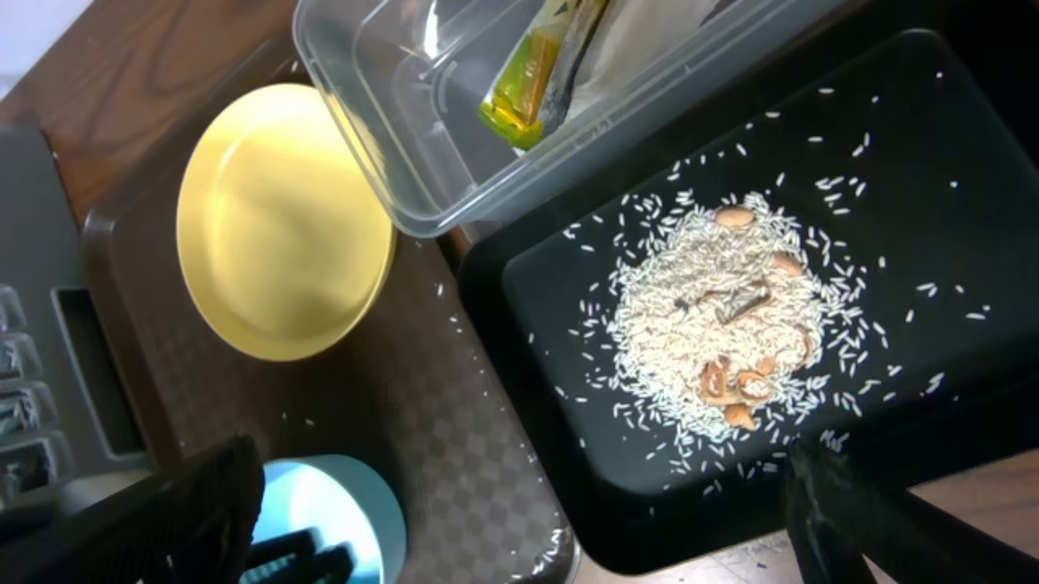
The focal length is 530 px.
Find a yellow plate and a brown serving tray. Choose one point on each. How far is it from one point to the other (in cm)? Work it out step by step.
Yellow plate: at (286, 236), depth: about 37.1 cm
Brown serving tray: at (395, 403), depth: about 34.5 cm
Difference in the image plane: about 14.0 cm
Depth difference = 37.1 - 34.5 = 2.6 cm
Straight-line distance = sqrt(difference in the image plane^2 + depth difference^2) = sqrt(14.0^2 + 2.6^2) = 14.2 cm
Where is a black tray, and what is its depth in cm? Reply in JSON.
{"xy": [950, 234], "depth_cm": 23.6}
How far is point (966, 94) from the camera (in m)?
0.233
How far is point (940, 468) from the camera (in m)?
0.222
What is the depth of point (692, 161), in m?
0.275
